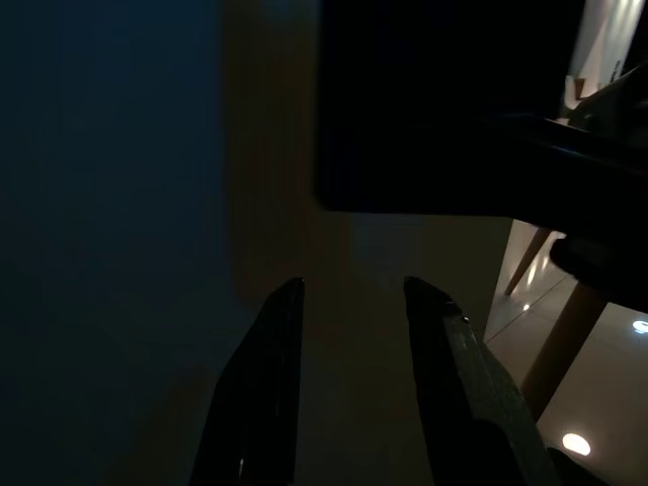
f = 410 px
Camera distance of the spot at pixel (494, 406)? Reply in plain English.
Looking through the camera, the spot at pixel (494, 406) is about 66 mm away.
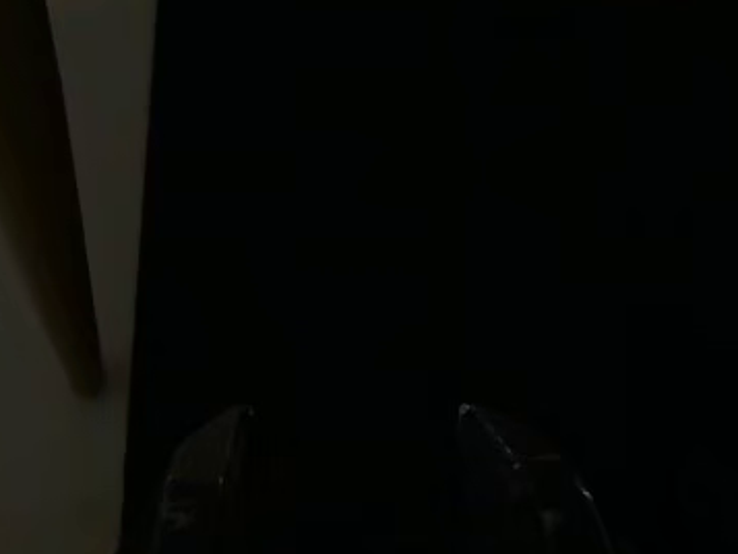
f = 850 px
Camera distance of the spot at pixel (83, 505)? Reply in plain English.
Looking through the camera, the spot at pixel (83, 505) is about 676 mm away.
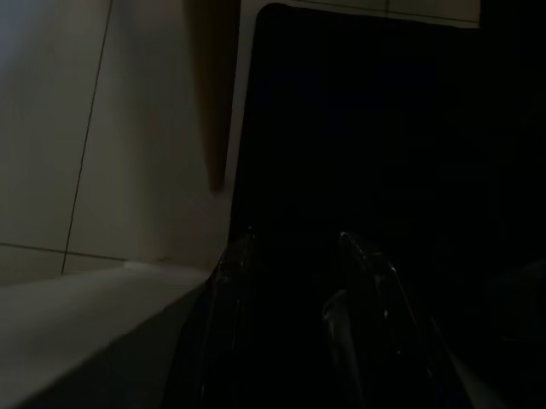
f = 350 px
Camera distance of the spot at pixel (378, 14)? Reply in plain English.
Looking through the camera, the spot at pixel (378, 14) is about 762 mm away.
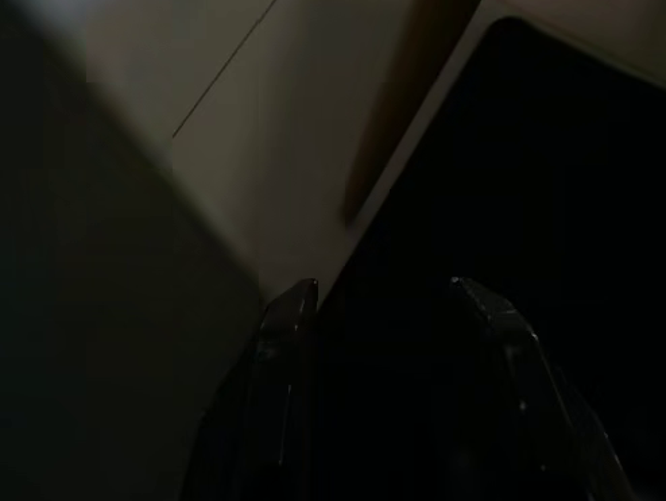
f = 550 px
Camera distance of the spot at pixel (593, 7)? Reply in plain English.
Looking through the camera, the spot at pixel (593, 7) is about 833 mm away.
